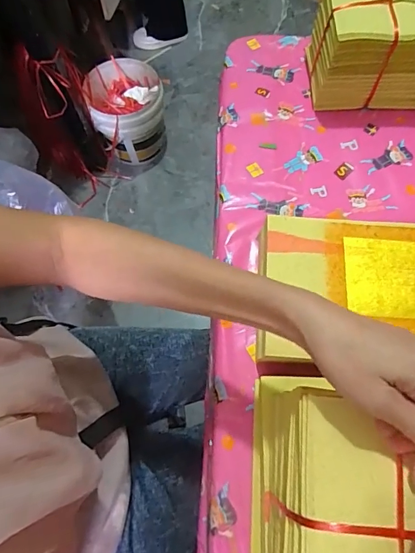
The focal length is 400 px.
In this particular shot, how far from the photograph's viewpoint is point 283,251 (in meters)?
0.450

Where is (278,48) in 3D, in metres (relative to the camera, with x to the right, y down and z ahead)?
(0.117, -0.378, 0.610)

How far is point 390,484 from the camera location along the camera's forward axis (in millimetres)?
287

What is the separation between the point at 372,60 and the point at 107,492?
61.7cm

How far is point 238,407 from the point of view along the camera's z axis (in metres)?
0.454

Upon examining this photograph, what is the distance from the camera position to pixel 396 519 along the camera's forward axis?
0.922ft

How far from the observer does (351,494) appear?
0.940ft

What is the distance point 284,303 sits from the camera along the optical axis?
0.933ft

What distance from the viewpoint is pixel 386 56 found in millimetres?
480

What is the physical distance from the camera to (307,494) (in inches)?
11.55

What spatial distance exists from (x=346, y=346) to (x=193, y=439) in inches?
17.07

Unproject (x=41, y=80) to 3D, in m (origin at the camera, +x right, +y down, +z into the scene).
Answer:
(-0.436, -0.526, 1.020)

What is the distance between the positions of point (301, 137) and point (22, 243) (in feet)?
1.370

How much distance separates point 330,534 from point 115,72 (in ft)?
4.464

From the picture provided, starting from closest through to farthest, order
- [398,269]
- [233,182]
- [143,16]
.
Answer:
[398,269], [233,182], [143,16]

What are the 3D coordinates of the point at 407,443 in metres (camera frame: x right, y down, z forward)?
(0.137, 0.110, 0.284)

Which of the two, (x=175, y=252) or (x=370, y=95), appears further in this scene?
(x=370, y=95)

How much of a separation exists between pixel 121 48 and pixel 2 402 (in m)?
1.644

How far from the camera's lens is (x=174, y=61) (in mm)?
1567

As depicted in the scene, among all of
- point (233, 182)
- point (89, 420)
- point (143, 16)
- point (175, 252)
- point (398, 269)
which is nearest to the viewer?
point (175, 252)

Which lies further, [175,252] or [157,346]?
[157,346]

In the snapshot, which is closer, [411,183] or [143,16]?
[411,183]

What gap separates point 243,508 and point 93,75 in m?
1.233
